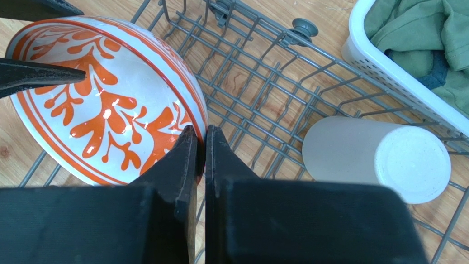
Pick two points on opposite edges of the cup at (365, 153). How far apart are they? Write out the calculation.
Actual span ≈ 13.8 cm
Edges: (304, 138), (450, 174)
Apparent span = sqrt((450 - 304)^2 + (174 - 138)^2) = 150 px
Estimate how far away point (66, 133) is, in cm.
18.8
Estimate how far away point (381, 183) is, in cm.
22.5
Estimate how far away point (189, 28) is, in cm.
38.3
